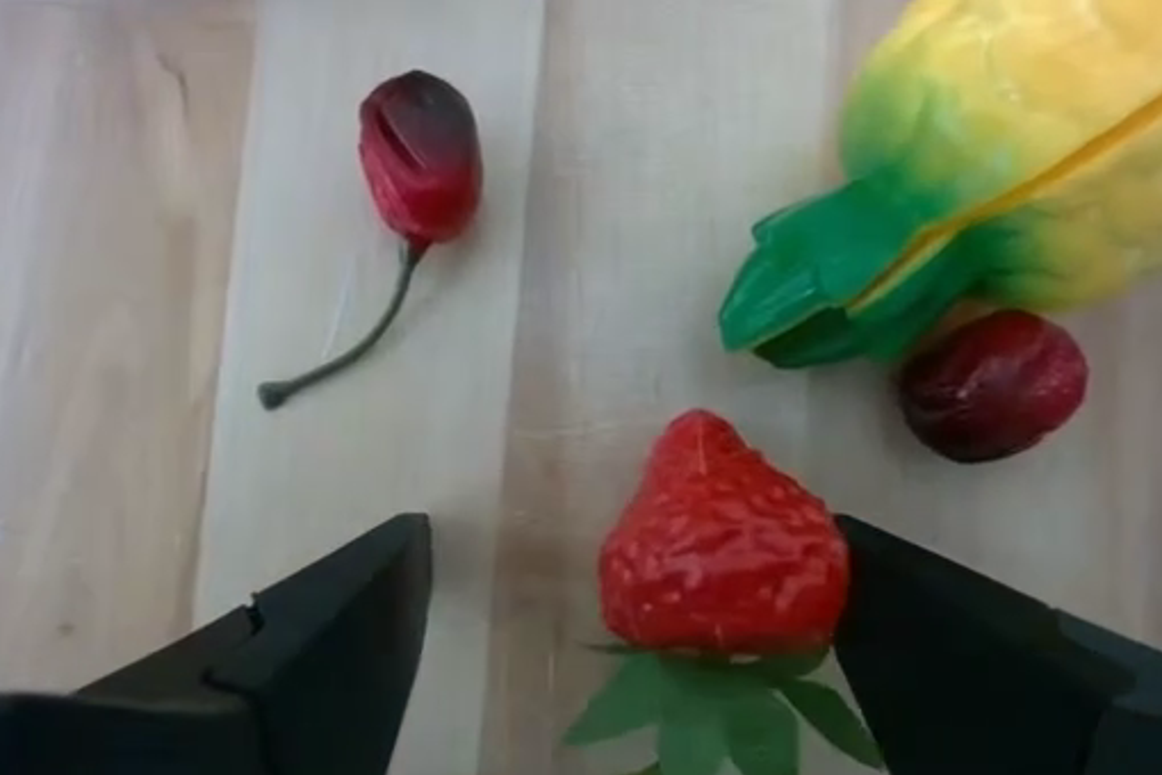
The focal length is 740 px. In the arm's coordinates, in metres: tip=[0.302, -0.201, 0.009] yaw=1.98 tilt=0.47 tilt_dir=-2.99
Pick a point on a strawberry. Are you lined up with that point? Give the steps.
Strawberry: at (721, 545)
Spot straight below the gripper: (625, 544)
Gap right in the picture ≈ 0.007 m
Gap up in the picture ≈ 0.001 m
Picture right, in the arm's axes = (cos(yaw), sin(yaw)) = (cos(1.98), sin(1.98)) = (-0.398, 0.917)
Picture up, in the arm's axes = (-sin(yaw), cos(yaw)) = (-0.917, -0.398)
Move = gap right · picture right + gap up · picture up = 0.007 · (-0.398, 0.917) + 0.001 · (-0.917, -0.398) = (-0.004, 0.006) m
Goal = tip + move = (0.302, -0.201) + (-0.004, 0.006) = (0.298, -0.195) m
Distance to move = √((-0.004)² + 0.006²) = 0.007 m
Lined up (within 0.02 m)? 0.007 < 0.02, so yes
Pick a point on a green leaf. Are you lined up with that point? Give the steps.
Green leaf: at (848, 254)
Spot straight below the gripper: (625, 544)
Gap right in the picture ≈ 0.024 m
Gap up in the picture ≈ 0.037 m
Picture right, in the arm's axes = (cos(yaw), sin(yaw)) = (cos(1.98), sin(1.98)) = (-0.398, 0.917)
Picture up, in the arm's axes = (-sin(yaw), cos(yaw)) = (-0.917, -0.398)
Move = gap right · picture right + gap up · picture up = 0.024 · (-0.398, 0.917) + 0.037 · (-0.917, -0.398) = (-0.043, 0.007) m
Goal = tip + move = (0.302, -0.201) + (-0.043, 0.007) = (0.259, -0.194) m
Distance to move = √((-0.043)² + 0.007²) = 0.044 m
Lined up (within 0.02 m)? 0.044 ≥ 0.02, so no
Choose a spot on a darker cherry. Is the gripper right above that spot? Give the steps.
Darker cherry: at (992, 379)
Spot straight below the gripper: (625, 544)
Gap right in the picture ≈ 0.048 m
Gap up in the picture ≈ 0.023 m
Picture right, in the arm's axes = (cos(yaw), sin(yaw)) = (cos(1.98), sin(1.98)) = (-0.398, 0.917)
Picture up, in the arm's axes = (-sin(yaw), cos(yaw)) = (-0.917, -0.398)
Move = gap right · picture right + gap up · picture up = 0.048 · (-0.398, 0.917) + 0.023 · (-0.917, -0.398) = (-0.040, 0.035) m
Goal = tip + move = (0.302, -0.201) + (-0.040, 0.035) = (0.262, -0.166) m
Distance to move = √((-0.040)² + 0.035²) = 0.053 m
Lined up (within 0.02 m)? 0.053 ≥ 0.02, so no
